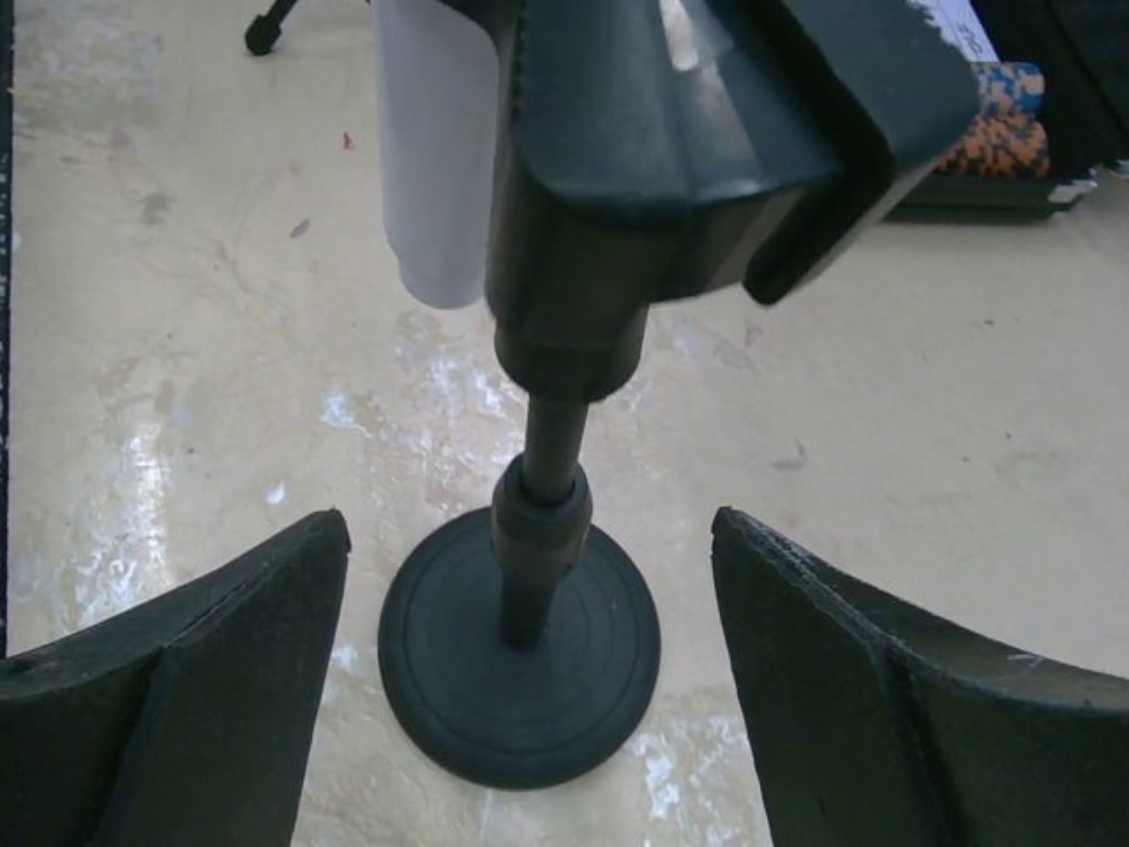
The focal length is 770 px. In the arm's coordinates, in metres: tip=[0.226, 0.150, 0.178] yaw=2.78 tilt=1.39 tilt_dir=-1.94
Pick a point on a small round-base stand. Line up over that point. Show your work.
Small round-base stand: pixel (521, 618)
Spot straight below the gripper: (523, 569)
Gap right in the image ≈ 0.005 m
Gap up in the image ≈ 0.029 m, ignoring height (the point only appears below the landing spot because of the viewpoint)
Image right, in the arm's axes = (cos(yaw), sin(yaw)) = (cos(2.78), sin(2.78)) = (-0.935, 0.354)
Image up, in the arm's axes = (-sin(yaw), cos(yaw)) = (-0.354, -0.935)
Move = gap right * image right + gap up * image up = 0.005 * (-0.935, 0.354) + 0.029 * (-0.354, -0.935) = (-0.015, -0.025) m
Target = tip + move = (0.226, 0.150) + (-0.015, -0.025) = (0.211, 0.125) m
Length of the move = sqrt((-0.015)^2 + (-0.025)^2) = 0.029 m
Lined up to begin with (within 0.02 m)? 0.029 >= 0.02, so no
